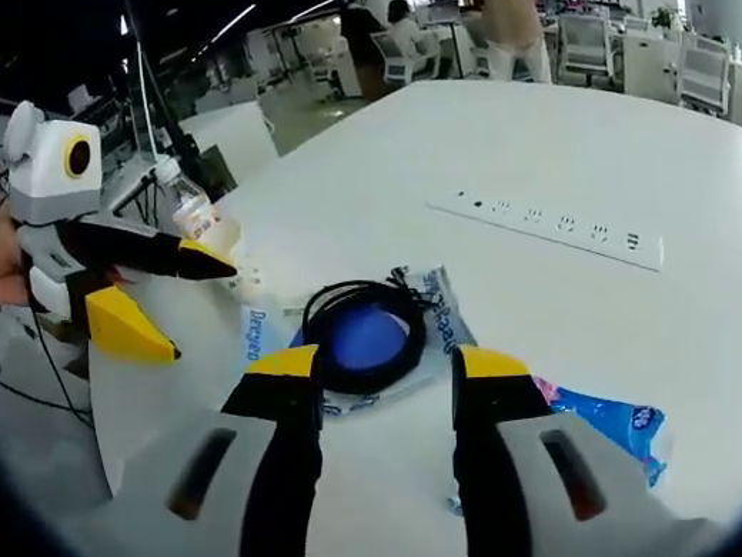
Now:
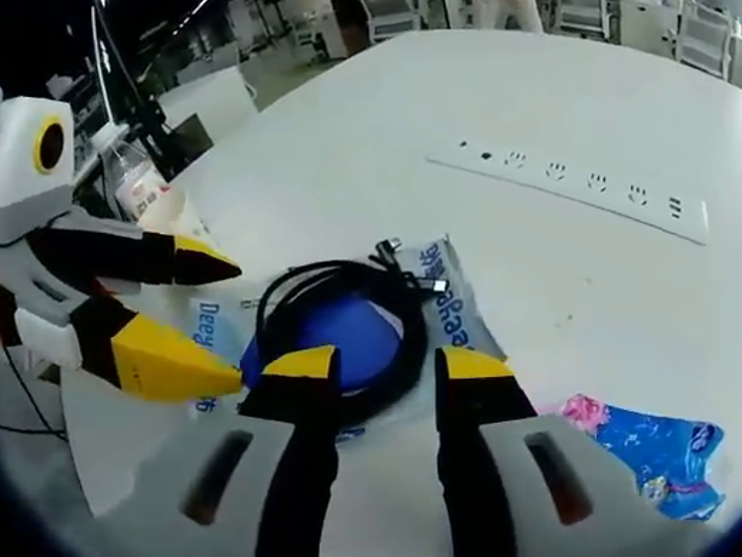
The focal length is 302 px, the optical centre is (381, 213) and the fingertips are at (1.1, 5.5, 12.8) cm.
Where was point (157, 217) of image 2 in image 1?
[213, 242]
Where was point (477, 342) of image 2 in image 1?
[460, 335]
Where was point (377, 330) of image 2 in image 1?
[390, 330]
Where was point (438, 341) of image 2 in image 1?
[433, 336]
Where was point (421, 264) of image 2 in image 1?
[424, 285]
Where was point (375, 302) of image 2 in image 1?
[390, 311]
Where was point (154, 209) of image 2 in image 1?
[209, 235]
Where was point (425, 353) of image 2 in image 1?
[424, 346]
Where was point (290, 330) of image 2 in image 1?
[323, 332]
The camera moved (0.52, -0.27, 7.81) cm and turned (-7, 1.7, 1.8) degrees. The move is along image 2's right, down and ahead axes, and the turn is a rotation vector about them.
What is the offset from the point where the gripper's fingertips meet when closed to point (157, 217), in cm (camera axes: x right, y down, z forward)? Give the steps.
In image 1: (213, 242)
Lens distortion: too large to triangulate
Depth by eye ≈ 23.4 cm
Right of the camera ≈ -21.7 cm
Down from the camera ≈ 0.4 cm
Offset = (right, down, depth) - fingertips = (-21.7, 0.4, 23.4) - (1.1, 5.5, 12.8) = (-22.8, -5.1, 10.6) cm
Is that point where the fingertips would close? no
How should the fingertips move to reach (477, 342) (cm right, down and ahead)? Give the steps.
In image 1: (460, 335)
Lens distortion: large, but it mostly cancels out here
With the camera's turn undone = (460, 335) rotated by (7, -1.7, -1.8) degrees = (451, 291)
Parallax in y = 291 - 342 = -51 px
Pixels from centre = 291 - 213 = 78 px
Depth = (focal length × move down - pixels from centre × move ahead) / parallax = (302 × (-0.27) - 78 × 7.81) / (-51) = (-81.54 - 609.18) / (-51) = -690.72 / (-51) = 13.5 cm
Right of the camera ≈ 4.8 cm
Down from the camera ≈ 6.4 cm
Offset = (right, down, depth) - fingertips = (4.8, 6.4, 13.5) - (1.1, 5.5, 12.8) = (3.7, 0.9, 0.7) cm
Is that point where the fingertips would close? maybe
